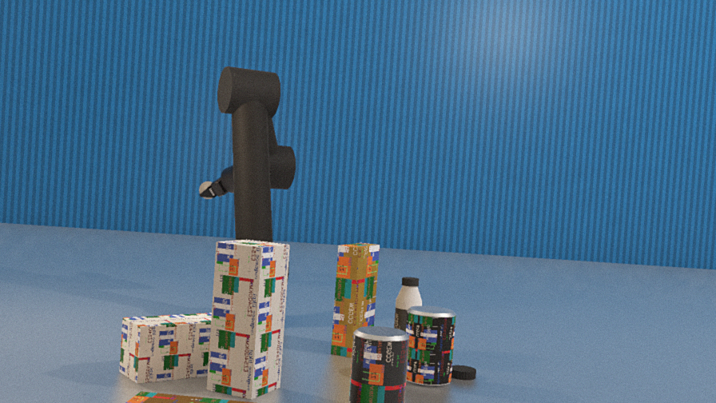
The estimated distance from the surface at (193, 400) to the surface at (166, 351) is 16.3 centimetres.
The box at (165, 347) sits 106.2 centimetres from the camera.
Of the surface at (457, 331) and the can at (430, 345), the one farther from the camera is the surface at (457, 331).
Relative to the camera, the surface at (581, 396) sits at a depth of 114.2 centimetres.
